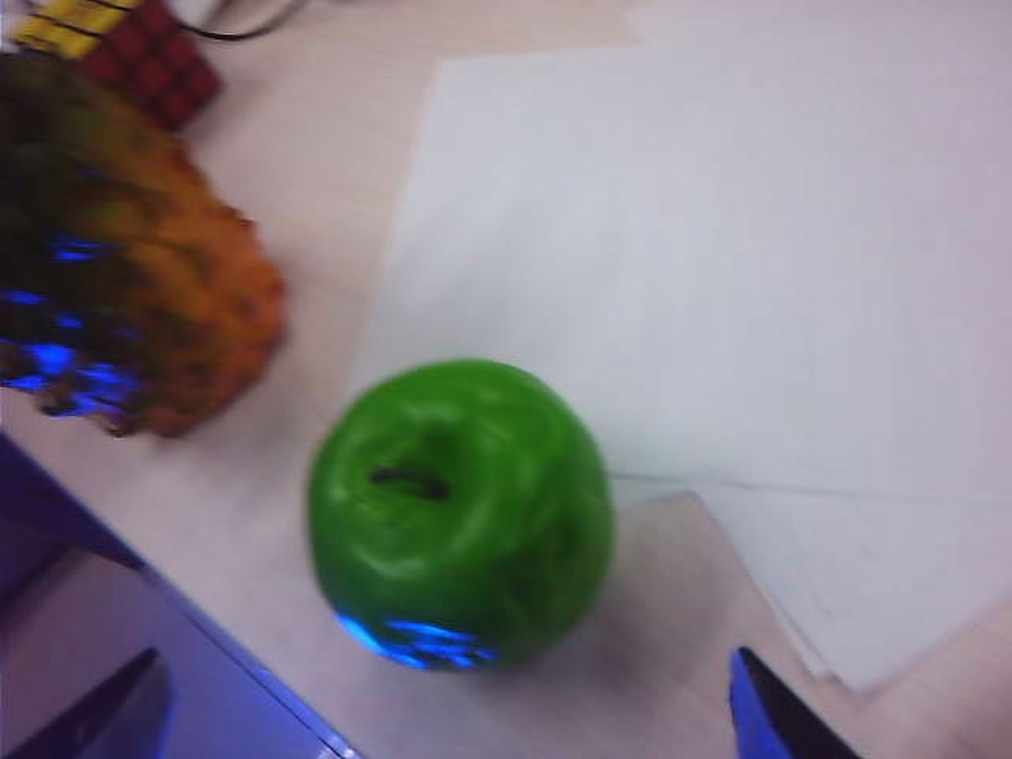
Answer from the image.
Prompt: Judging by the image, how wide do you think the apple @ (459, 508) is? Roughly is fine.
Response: 75mm

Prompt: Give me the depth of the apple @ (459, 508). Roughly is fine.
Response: 165mm

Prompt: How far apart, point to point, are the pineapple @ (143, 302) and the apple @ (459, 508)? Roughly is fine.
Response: 122mm

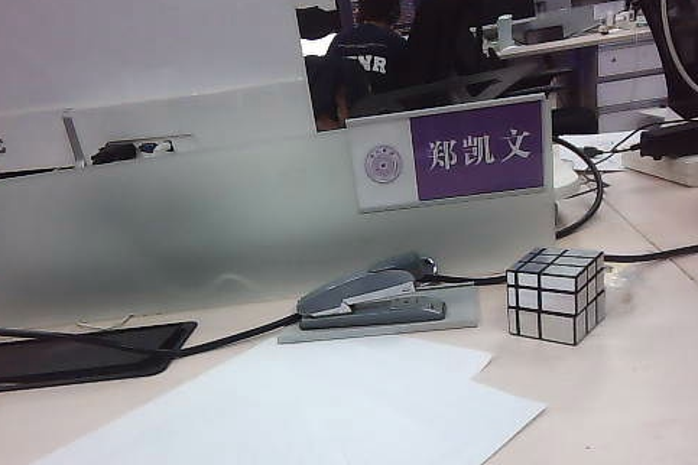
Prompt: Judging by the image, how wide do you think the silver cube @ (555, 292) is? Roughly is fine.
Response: 79mm

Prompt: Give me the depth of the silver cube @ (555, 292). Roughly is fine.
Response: 505mm

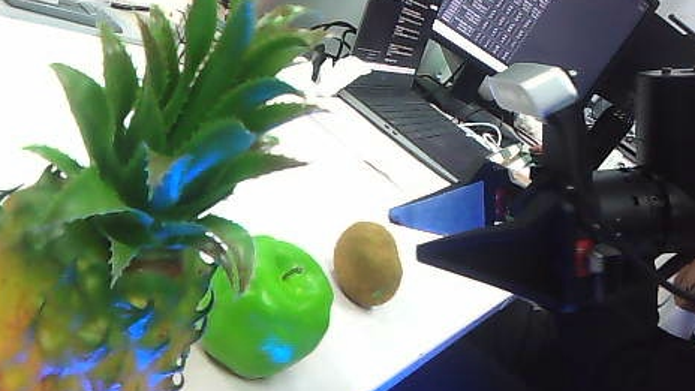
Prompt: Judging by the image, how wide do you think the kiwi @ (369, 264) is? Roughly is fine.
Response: 57mm

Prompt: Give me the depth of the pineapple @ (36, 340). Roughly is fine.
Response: 213mm

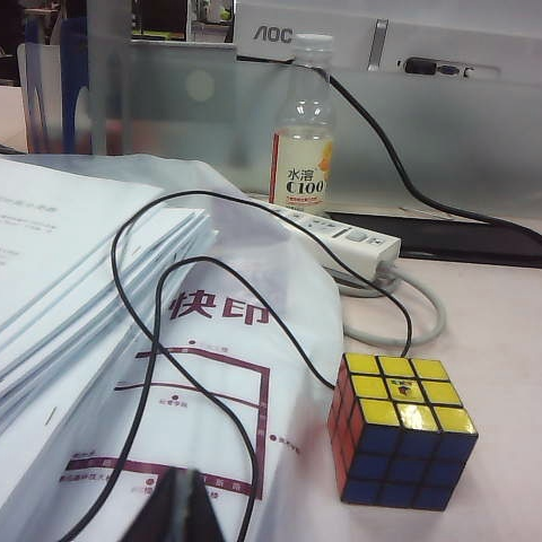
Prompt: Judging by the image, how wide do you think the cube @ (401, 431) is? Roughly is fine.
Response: 83mm

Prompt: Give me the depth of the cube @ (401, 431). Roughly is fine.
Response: 249mm

